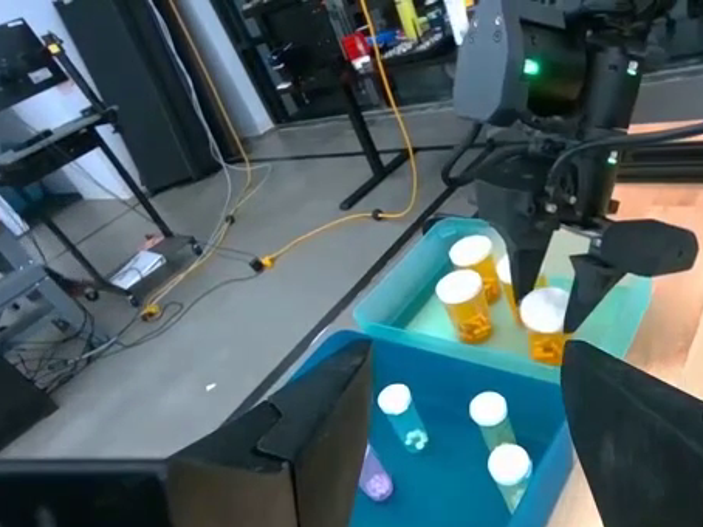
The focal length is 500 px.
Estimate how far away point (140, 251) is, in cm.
337.2
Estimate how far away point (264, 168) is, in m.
4.50
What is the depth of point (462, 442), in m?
0.43
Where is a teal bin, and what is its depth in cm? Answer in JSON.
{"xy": [401, 315], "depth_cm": 57.2}
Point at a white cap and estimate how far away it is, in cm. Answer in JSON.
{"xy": [507, 458], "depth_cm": 33.3}
